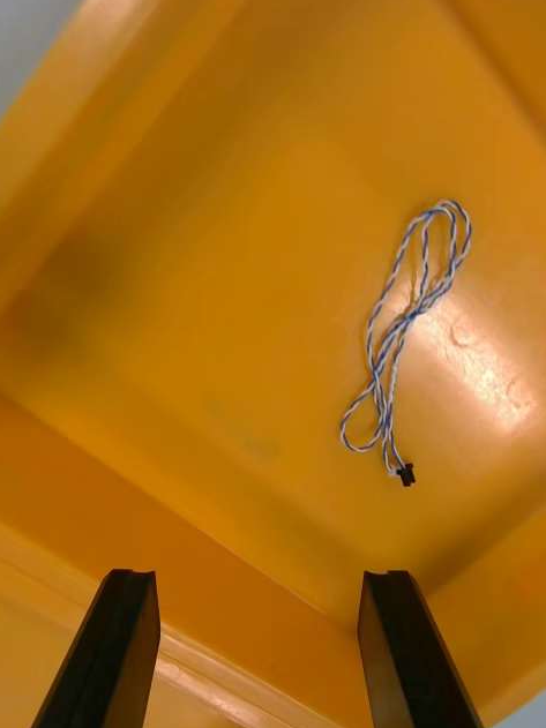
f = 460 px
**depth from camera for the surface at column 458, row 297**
It's roughly 229 millimetres from the lens.

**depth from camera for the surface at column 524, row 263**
It's roughly 226 millimetres from the lens.

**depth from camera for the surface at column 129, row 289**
It's roughly 214 millimetres from the lens.

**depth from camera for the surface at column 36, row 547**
It's roughly 181 millimetres from the lens.

